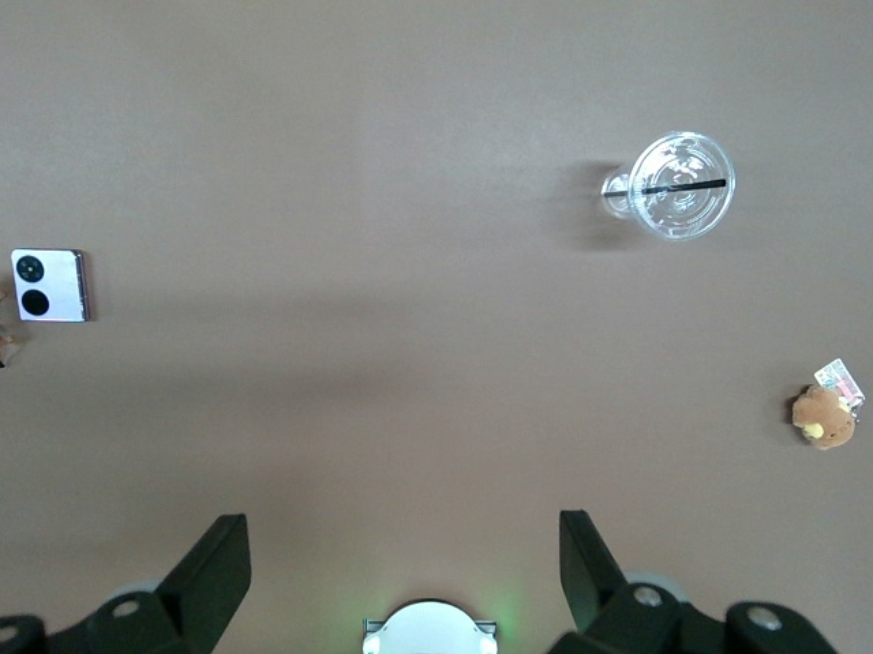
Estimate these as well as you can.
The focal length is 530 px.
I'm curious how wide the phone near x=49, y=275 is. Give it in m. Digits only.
0.080
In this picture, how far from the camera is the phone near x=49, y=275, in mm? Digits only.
615
